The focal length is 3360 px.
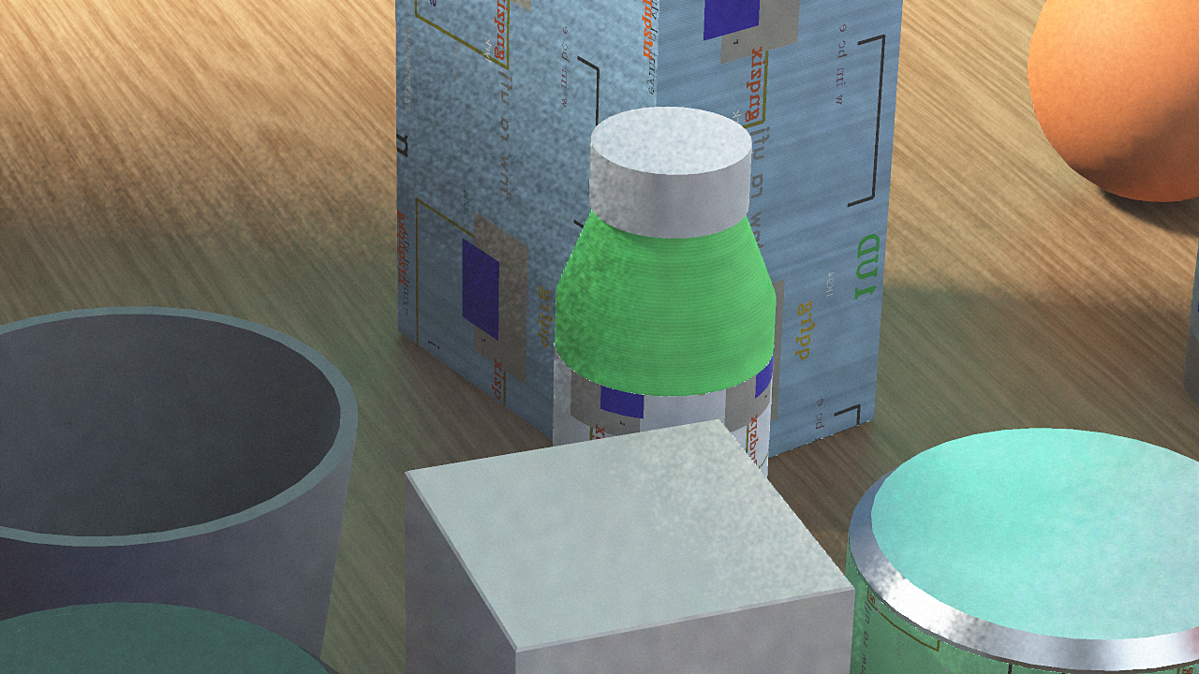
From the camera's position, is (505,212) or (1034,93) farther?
(1034,93)

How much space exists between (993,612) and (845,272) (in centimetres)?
12.6

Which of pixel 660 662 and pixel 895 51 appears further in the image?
pixel 895 51

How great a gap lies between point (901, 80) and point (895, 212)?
0.271ft

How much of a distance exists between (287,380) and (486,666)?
6.8cm

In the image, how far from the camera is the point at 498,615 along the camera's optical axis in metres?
0.564

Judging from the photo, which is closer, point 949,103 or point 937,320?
point 937,320

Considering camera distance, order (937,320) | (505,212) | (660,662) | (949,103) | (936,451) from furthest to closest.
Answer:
(949,103), (937,320), (505,212), (936,451), (660,662)

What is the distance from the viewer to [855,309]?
0.729 metres

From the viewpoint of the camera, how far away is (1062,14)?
82.5 centimetres

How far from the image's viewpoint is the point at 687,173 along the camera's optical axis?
0.613 meters

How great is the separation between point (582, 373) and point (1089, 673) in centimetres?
11.0

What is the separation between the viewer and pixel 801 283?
716 mm

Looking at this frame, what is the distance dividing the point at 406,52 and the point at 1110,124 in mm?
183

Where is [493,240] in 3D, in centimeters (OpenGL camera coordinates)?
(-2.3, 2.1, -73.4)

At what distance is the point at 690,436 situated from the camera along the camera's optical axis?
61.8 cm

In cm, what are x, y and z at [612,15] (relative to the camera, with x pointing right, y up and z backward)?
(0.3, 6.4, -67.3)

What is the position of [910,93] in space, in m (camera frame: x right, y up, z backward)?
(0.084, 0.066, -0.906)

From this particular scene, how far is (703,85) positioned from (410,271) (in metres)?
0.117

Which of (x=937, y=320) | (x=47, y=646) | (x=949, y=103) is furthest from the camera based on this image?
(x=949, y=103)

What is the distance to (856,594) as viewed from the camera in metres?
0.638

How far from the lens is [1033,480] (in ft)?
2.160

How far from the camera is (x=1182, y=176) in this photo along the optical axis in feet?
2.699
